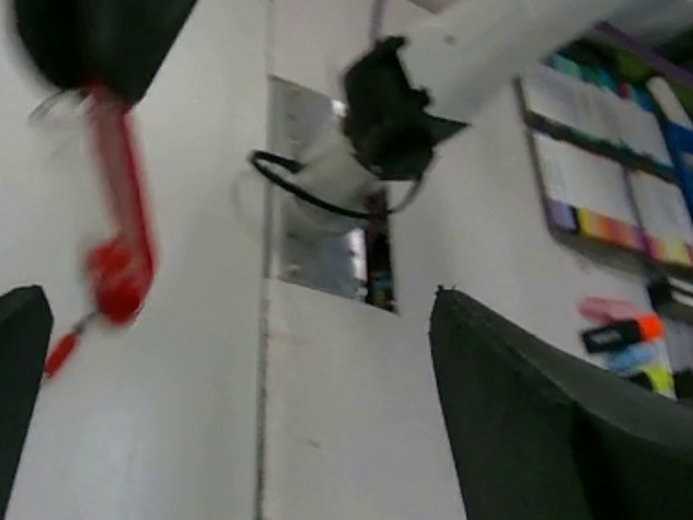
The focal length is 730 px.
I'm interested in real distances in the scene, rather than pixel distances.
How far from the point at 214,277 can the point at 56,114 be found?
16.7cm

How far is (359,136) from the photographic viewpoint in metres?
0.53

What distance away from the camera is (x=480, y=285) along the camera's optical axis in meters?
0.71

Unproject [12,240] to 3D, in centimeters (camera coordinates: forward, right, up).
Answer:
(45.3, -21.7, 1.2)

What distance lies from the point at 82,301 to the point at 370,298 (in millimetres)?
247

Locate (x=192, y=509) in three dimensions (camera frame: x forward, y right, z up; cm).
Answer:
(46.0, -9.8, -15.7)

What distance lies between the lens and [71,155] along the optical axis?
1.652 ft

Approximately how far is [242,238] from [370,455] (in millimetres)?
190

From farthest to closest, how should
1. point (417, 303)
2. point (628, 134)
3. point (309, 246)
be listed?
point (628, 134) → point (417, 303) → point (309, 246)

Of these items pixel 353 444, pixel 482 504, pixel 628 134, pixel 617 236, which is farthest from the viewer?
pixel 628 134

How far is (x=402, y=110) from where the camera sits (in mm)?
497

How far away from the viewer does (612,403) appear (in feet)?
0.30

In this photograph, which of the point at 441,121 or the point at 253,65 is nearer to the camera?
the point at 441,121

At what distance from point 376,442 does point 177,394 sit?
16.4cm

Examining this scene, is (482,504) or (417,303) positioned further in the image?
(417,303)

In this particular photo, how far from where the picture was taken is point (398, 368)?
0.61 m

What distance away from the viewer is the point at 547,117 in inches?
34.62

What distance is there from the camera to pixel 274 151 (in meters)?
0.62

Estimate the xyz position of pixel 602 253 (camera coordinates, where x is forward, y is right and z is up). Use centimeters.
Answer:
(85.9, 28.7, 0.9)

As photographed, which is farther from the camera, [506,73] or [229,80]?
[229,80]

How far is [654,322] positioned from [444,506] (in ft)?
1.17

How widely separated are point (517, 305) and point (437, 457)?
20.1 cm

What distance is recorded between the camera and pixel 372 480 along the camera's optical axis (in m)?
0.55
